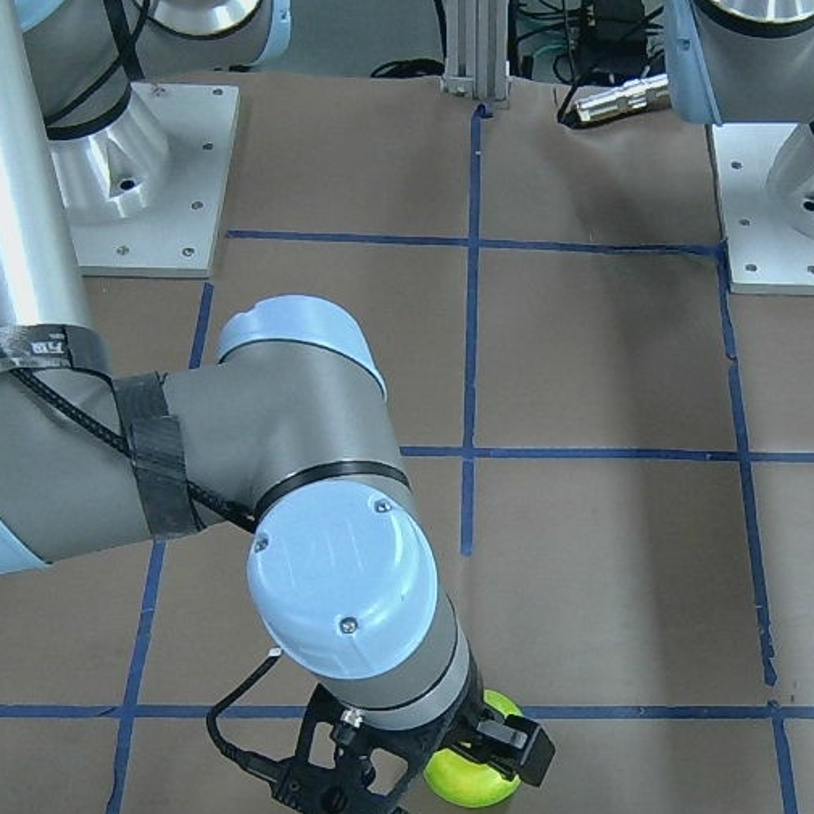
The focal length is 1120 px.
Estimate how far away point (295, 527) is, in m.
0.476
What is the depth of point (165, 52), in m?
0.949
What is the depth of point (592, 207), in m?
1.121
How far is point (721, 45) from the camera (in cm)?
91.7
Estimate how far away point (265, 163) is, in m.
1.140
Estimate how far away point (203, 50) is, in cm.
95.6
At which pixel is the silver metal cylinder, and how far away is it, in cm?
(631, 95), 118.4 cm
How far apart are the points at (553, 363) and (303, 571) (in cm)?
59.9
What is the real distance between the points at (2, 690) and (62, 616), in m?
0.070
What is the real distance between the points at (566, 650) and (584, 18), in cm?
177.2
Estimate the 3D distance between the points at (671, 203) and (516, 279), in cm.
18.9
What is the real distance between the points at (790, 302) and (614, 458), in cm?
25.3
